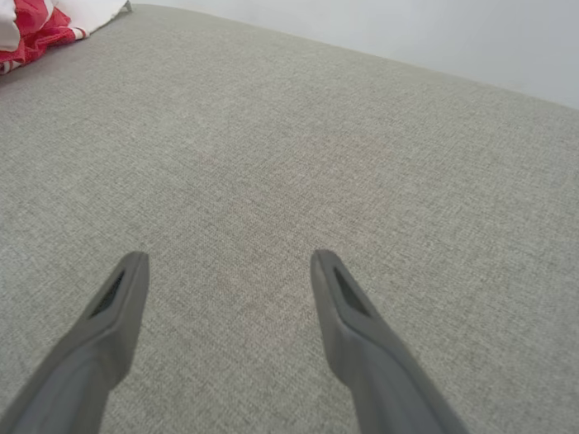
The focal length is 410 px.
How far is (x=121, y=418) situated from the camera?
0.118 m

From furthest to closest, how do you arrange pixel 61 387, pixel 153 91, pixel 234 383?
1. pixel 153 91
2. pixel 234 383
3. pixel 61 387

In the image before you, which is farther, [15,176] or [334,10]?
[334,10]

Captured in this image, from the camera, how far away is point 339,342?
86mm

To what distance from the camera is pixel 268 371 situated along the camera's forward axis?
0.420 feet

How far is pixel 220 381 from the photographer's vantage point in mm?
126

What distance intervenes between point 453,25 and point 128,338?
0.419 meters

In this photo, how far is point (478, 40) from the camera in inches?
15.48

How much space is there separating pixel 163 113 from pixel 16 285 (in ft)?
0.422

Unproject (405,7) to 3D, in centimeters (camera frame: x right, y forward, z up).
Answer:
(11.2, 40.9, 20.6)

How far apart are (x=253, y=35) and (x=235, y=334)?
29.1cm

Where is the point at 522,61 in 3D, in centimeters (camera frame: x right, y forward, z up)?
(20.8, 38.5, 14.0)

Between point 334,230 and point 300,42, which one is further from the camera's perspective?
point 300,42

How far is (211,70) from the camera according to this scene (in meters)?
0.283

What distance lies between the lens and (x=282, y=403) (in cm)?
12.2

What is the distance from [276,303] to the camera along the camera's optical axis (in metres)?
0.145

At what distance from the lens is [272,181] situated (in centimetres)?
19.1

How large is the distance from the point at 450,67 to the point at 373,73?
172mm

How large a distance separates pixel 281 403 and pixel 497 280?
0.090 meters

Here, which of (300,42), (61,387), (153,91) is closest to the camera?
(61,387)

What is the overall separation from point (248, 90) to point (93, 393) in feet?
0.732

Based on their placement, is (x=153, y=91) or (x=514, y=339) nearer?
(x=514, y=339)

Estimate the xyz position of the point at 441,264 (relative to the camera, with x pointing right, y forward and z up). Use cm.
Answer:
(5.6, 15.9, -1.8)
